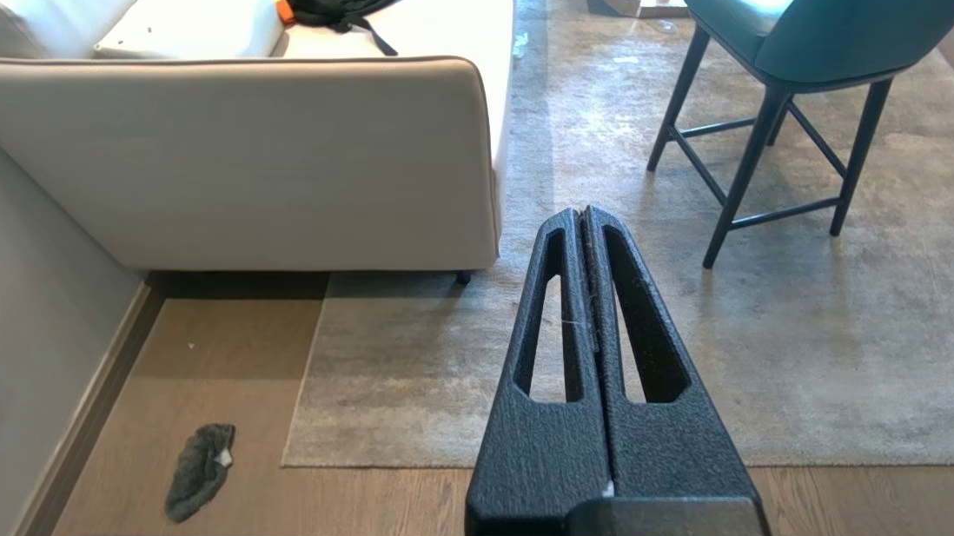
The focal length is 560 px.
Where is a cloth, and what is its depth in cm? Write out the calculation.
Location: (200, 470)
Endpoints: (176, 462), (225, 482)
Span in the image = √((225 - 176)² + (482 - 462)²) = 53 px
Actual span ≈ 11.2 cm
Distance from the camera = focal length × actual span / span in the image = 560 × 11.2 / 53 = 118.3 cm
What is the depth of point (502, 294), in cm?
135.9
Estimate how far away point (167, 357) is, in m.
1.27
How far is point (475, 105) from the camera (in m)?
0.89
